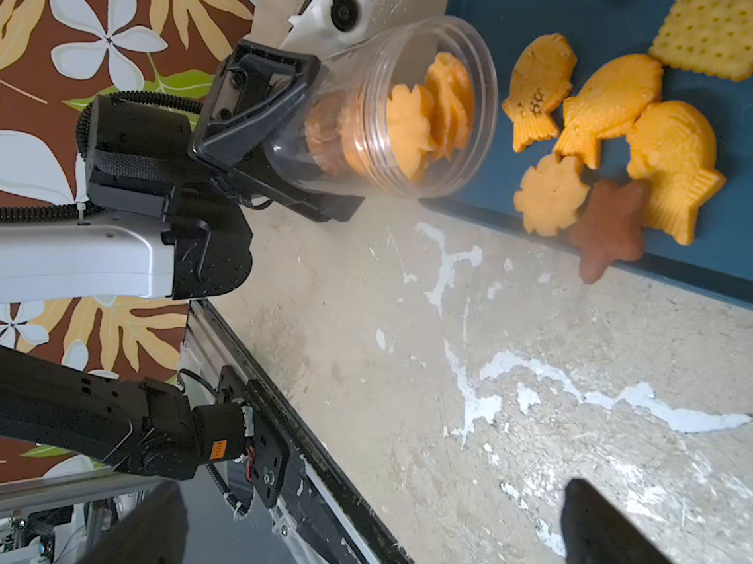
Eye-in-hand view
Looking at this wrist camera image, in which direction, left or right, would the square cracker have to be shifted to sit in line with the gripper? left
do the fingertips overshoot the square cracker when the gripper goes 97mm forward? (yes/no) no
